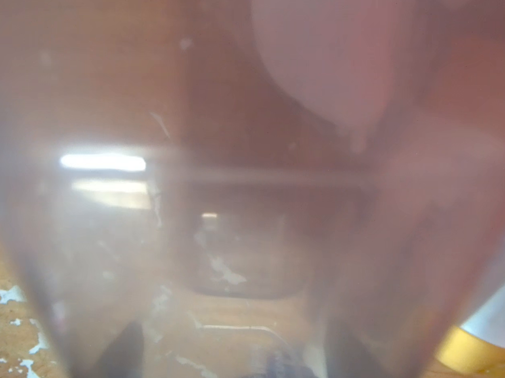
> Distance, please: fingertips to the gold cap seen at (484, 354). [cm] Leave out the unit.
12.3
